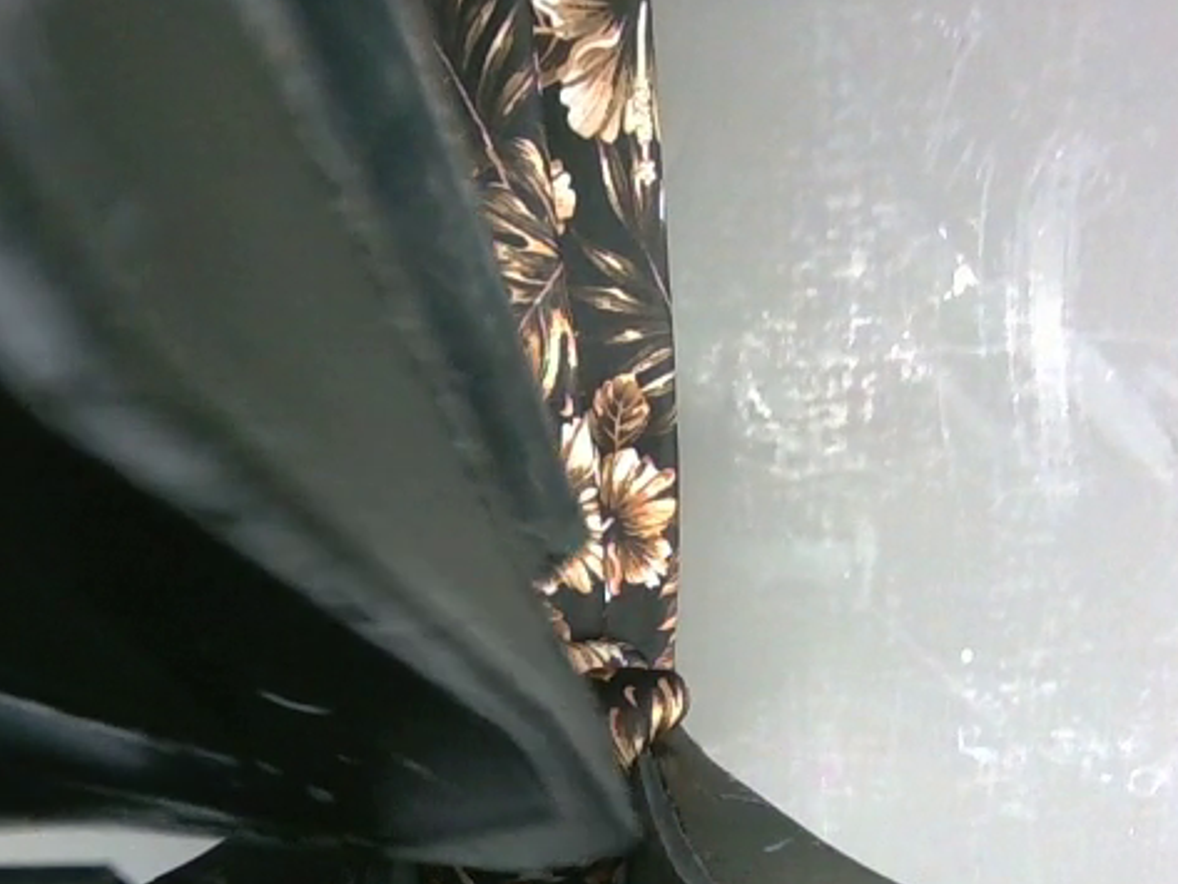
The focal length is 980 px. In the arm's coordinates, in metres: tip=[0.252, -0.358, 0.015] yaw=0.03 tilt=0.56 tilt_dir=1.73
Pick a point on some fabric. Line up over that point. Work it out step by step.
Fabric: at (544, 61)
Where the gripper would land: (533, 696)
Gap right in the picture ~ 0.005 m
Gap up in the picture ~ 0.085 m
Picture right, in the arm's axes = (cos(yaw), sin(yaw)) = (cos(0.03), sin(0.03)) = (1.000, 0.030)
Picture up, in the arm's axes = (-sin(yaw), cos(yaw)) = (-0.030, 1.000)
Move = gap right * picture right + gap up * picture up = 0.005 * (1.000, 0.030) + 0.085 * (-0.030, 1.000) = (0.002, 0.085) m
Target = tip + move = (0.252, -0.358) + (0.002, 0.085) = (0.254, -0.273) m
Distance to move = sqrt(0.002**2 + 0.085**2) = 0.085 m
Lined up to begin with (within 0.02 m)? 0.085 >= 0.02, so no
